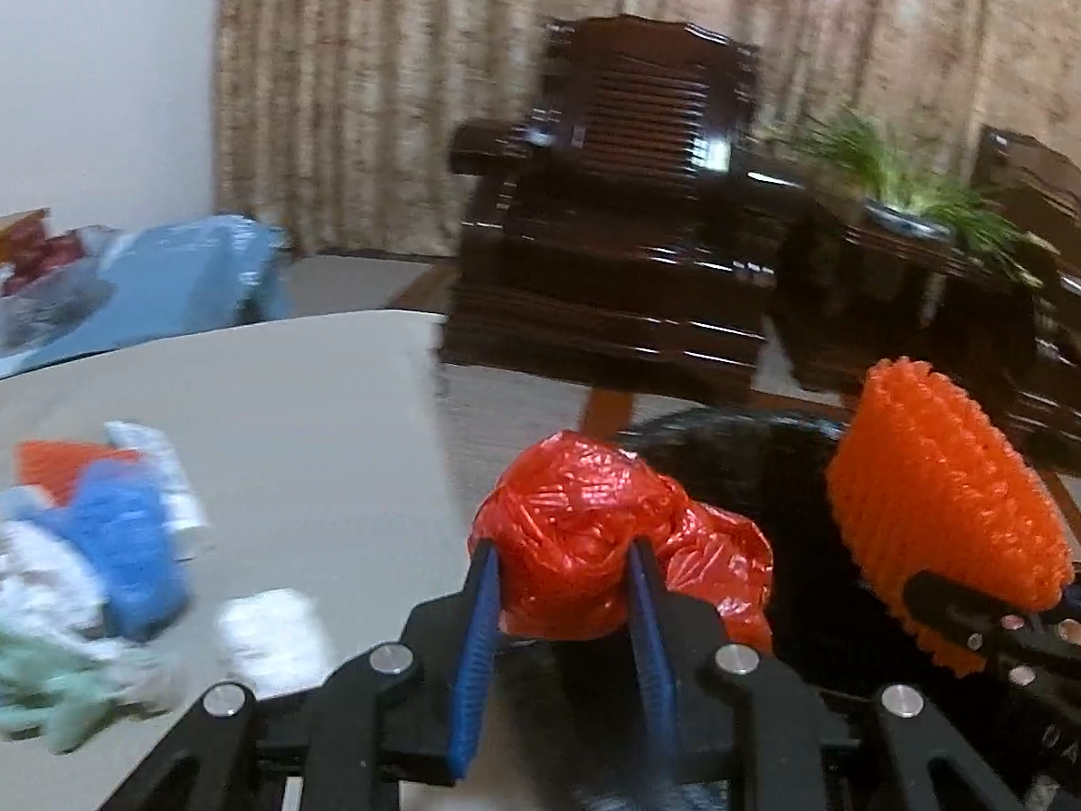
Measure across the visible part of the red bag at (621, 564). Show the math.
True span ≈ 4.3 cm
Edge pixels: (618, 627), (628, 453)
Span in the image = √((628 − 618)² + (627 − 453)²) = 174 px
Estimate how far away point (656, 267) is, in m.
1.25
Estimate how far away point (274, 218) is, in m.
2.15
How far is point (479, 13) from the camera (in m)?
1.65
